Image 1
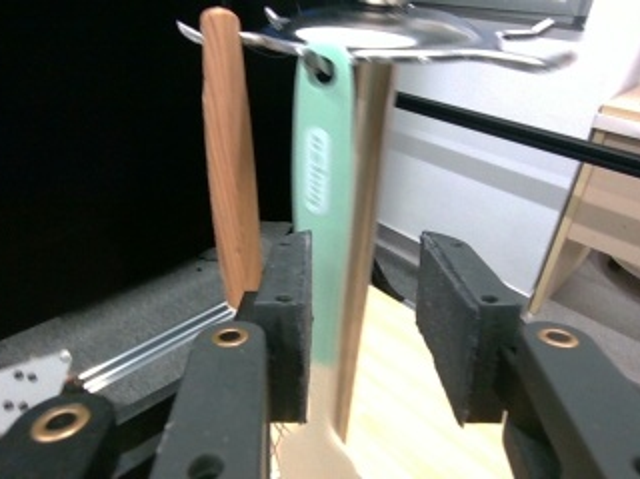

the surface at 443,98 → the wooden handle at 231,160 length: 1.43m
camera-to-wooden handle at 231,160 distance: 0.17m
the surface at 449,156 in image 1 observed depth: 1.51m
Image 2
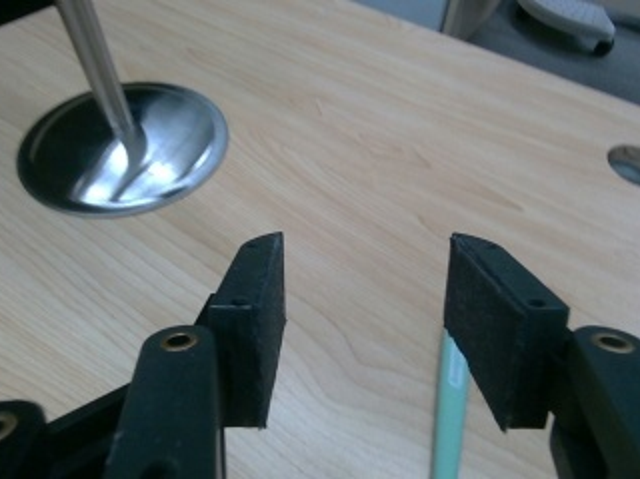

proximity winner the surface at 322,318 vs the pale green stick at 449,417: the pale green stick at 449,417
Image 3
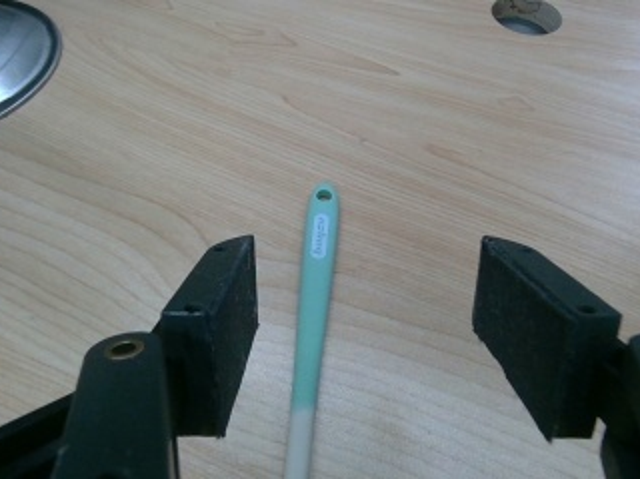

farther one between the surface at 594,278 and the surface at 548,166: the surface at 548,166
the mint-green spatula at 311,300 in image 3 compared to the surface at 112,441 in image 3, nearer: the surface at 112,441 in image 3
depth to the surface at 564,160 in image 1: 1.24m
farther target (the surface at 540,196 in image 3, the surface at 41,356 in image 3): the surface at 540,196 in image 3
